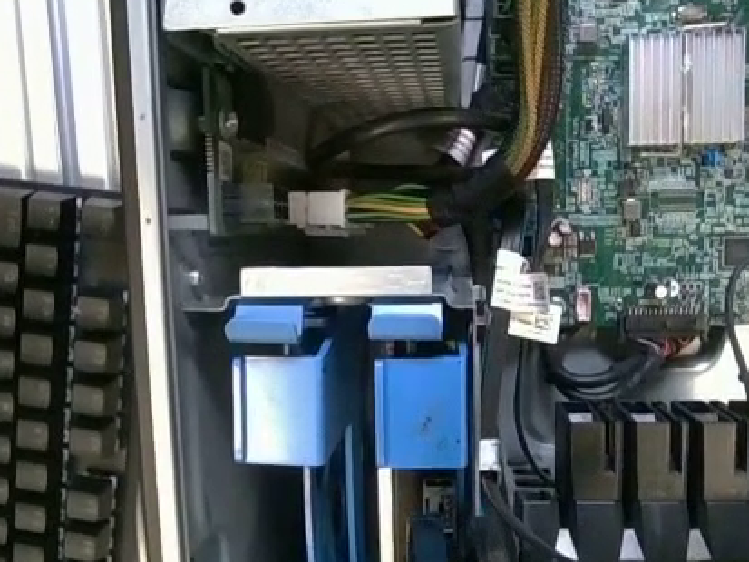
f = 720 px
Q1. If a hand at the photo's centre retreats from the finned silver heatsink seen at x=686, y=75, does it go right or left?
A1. left

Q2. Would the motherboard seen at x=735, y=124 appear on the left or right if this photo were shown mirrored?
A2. left

